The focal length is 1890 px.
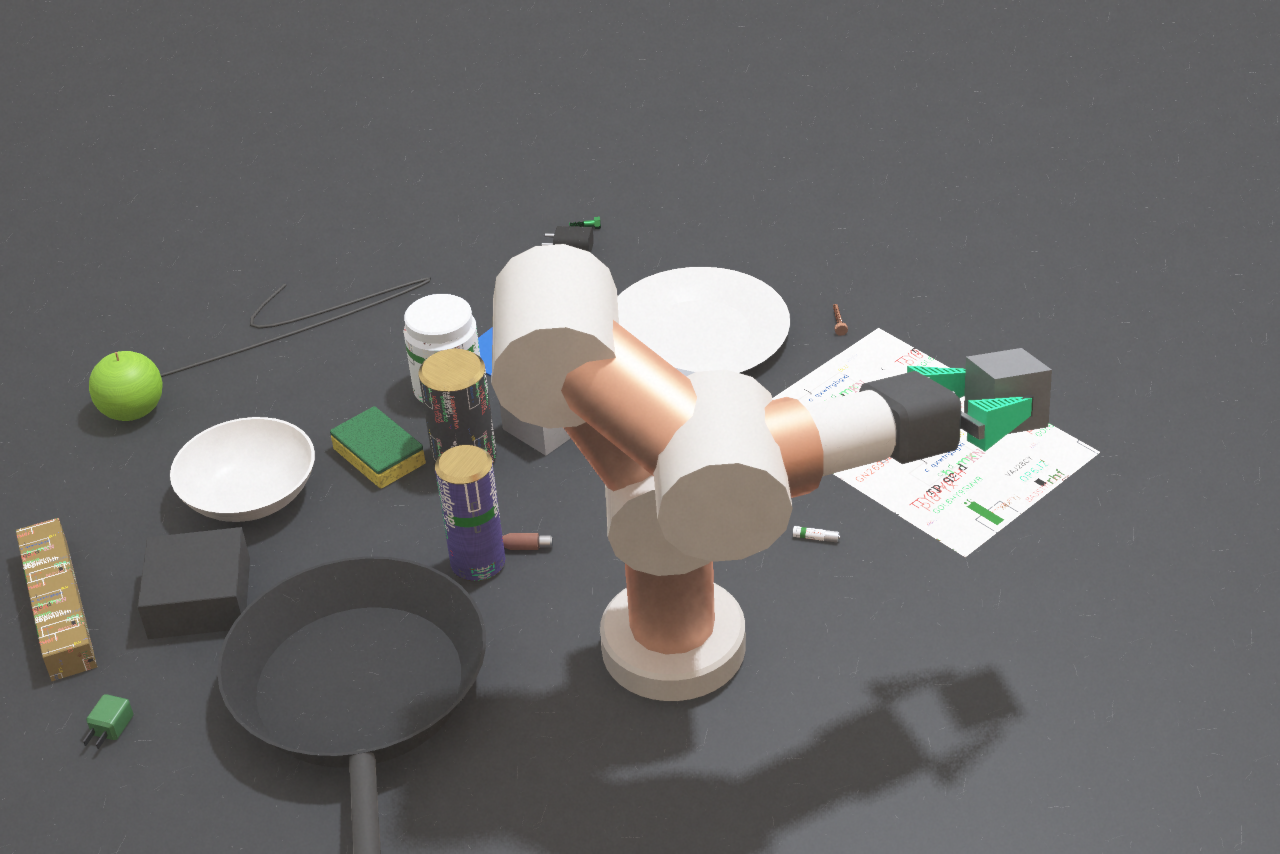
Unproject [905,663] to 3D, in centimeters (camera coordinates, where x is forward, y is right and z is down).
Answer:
(170.6, 23.9, 21.3)

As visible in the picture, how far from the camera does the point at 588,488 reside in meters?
1.905

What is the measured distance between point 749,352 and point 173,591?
662mm

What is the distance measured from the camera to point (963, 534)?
182.8 cm

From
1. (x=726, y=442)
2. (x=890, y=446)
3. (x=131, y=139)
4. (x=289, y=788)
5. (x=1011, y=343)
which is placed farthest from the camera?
(x=131, y=139)

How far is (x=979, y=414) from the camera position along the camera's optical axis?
1.486 meters

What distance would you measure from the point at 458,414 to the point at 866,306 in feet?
1.675

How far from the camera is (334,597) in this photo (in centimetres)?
178.2

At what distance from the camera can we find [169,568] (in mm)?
1783

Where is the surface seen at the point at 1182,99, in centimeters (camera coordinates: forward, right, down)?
(240.6, 68.9, -41.6)

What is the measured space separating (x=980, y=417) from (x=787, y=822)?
378mm

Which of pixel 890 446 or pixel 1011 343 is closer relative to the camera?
pixel 890 446

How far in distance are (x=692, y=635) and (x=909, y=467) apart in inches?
13.90

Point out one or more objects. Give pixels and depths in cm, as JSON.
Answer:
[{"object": "bowl", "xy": [243, 468], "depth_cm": 194.7}, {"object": "charger", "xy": [108, 719], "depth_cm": 167.3}]

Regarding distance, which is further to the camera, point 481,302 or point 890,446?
point 481,302

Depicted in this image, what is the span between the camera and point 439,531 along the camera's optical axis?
6.128 ft

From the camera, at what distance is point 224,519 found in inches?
73.07

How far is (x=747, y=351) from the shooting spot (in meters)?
2.046
